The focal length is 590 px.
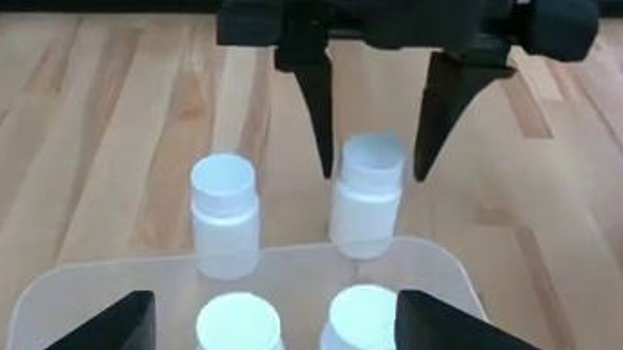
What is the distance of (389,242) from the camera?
277 millimetres

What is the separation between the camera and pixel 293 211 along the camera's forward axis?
40.6cm

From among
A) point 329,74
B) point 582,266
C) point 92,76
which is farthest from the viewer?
point 92,76

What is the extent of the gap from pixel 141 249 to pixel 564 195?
293 millimetres

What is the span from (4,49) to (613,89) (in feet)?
1.816

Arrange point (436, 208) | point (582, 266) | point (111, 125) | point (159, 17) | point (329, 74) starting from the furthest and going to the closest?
point (159, 17), point (111, 125), point (436, 208), point (582, 266), point (329, 74)

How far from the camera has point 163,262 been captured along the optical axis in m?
0.260

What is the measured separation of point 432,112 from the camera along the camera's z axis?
0.344 metres

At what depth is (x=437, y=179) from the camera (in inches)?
17.36

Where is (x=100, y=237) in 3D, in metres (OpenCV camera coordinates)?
(-0.140, 0.041, 0.374)

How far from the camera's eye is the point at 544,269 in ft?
1.253

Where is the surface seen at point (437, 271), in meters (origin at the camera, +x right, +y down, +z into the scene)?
(0.057, 0.045, 0.277)

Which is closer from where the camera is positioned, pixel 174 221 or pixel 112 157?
pixel 174 221

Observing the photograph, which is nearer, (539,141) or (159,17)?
(539,141)

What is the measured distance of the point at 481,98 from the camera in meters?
0.524

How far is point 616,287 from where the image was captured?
374mm

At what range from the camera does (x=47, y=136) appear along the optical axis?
1.478ft

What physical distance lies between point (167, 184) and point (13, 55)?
0.250m

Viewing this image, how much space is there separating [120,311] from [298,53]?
0.772 feet

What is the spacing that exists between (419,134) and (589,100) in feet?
0.798

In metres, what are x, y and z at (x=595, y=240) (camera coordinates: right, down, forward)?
(0.181, 0.044, 0.403)

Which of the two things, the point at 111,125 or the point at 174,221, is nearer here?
the point at 174,221
